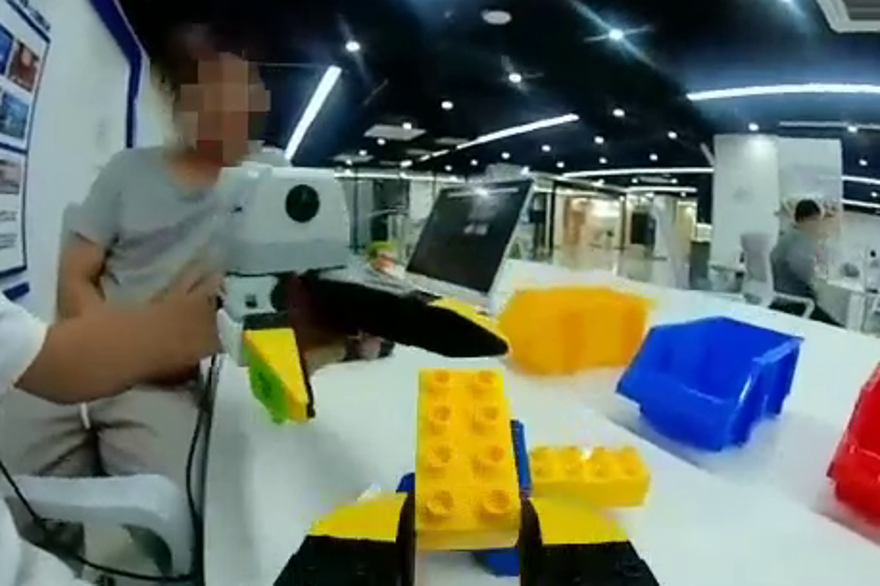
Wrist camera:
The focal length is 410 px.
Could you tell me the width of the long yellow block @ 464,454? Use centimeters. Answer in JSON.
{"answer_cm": 3.0}
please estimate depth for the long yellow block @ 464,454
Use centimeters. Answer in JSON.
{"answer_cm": 11.8}
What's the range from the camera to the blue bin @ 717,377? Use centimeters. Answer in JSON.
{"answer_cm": 36.9}
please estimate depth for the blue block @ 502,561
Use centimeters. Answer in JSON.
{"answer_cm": 16.2}
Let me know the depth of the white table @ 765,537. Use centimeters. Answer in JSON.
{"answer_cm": 16.2}
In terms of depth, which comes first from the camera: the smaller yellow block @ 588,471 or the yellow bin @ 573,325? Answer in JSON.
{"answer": "smaller yellow block"}
